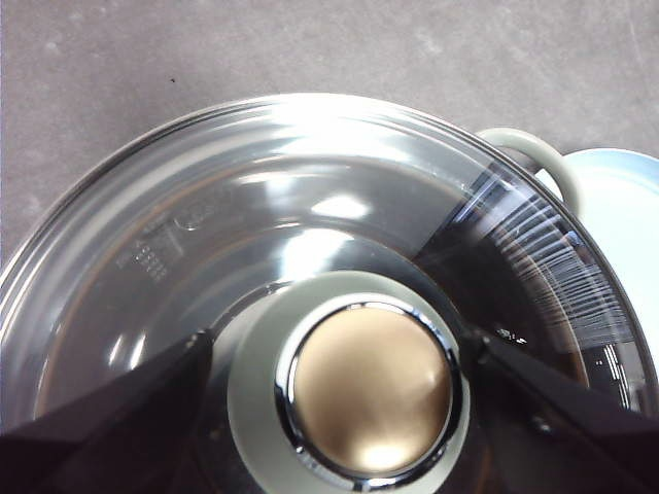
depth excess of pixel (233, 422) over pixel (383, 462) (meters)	0.020
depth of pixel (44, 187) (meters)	0.314
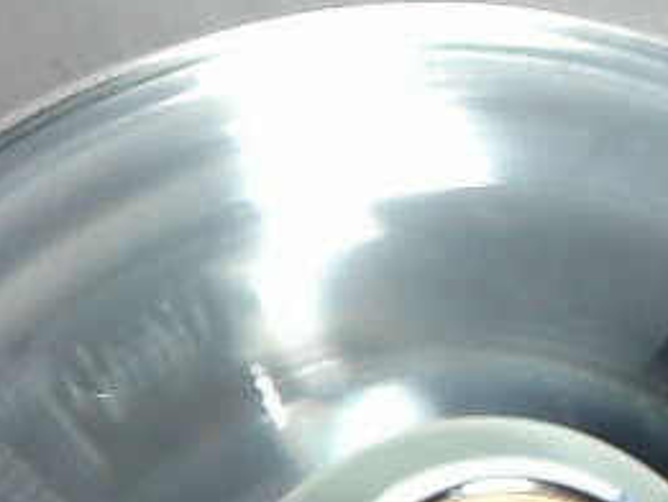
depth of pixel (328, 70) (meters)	0.185
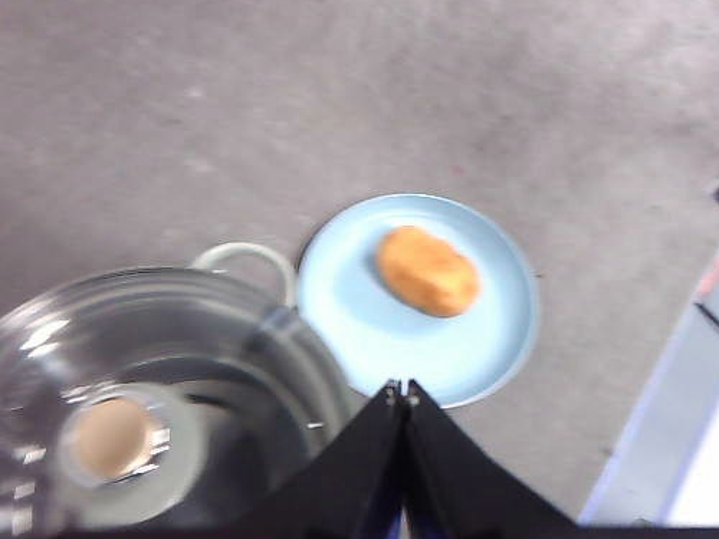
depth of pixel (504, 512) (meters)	0.080
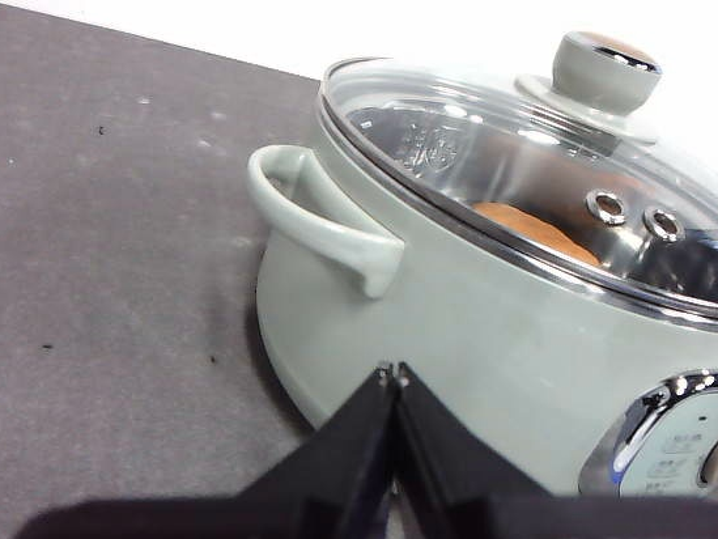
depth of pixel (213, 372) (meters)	0.297
